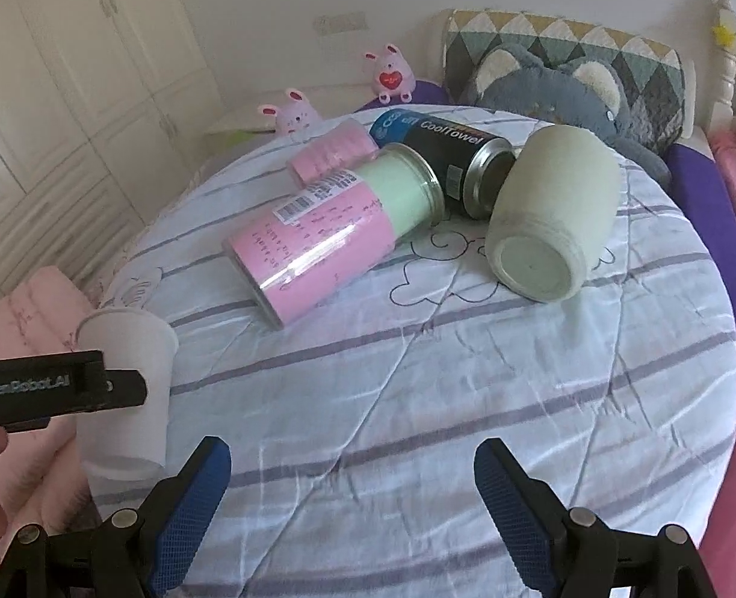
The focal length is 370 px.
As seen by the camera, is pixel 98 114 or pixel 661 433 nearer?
pixel 661 433

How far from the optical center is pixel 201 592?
126mm

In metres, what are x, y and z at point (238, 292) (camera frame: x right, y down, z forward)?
(-0.094, -0.006, 0.261)

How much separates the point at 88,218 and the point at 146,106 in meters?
0.635

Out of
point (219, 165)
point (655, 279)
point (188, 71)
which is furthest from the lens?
point (188, 71)

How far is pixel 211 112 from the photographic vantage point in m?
1.790

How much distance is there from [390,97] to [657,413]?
35.92 inches

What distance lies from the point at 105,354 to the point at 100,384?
0.078 meters

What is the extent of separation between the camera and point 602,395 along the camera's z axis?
0.509ft

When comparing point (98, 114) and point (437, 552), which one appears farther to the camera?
point (98, 114)

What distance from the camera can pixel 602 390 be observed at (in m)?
0.157

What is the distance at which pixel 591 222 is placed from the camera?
0.171 m

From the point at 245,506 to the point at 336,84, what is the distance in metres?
1.638

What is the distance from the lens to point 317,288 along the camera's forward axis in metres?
0.210

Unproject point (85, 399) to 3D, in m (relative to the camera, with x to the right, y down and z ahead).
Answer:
(-0.108, 0.035, 0.109)

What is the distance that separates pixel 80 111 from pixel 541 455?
6.589 ft

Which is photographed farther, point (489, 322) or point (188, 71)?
point (188, 71)

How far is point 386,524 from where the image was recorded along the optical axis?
0.450ft

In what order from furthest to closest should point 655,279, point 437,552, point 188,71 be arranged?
point 188,71, point 655,279, point 437,552

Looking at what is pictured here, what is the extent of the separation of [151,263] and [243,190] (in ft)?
0.402

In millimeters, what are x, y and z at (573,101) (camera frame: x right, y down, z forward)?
(451, -449, 646)

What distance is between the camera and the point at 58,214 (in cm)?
126.8

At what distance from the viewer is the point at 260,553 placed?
0.447 feet
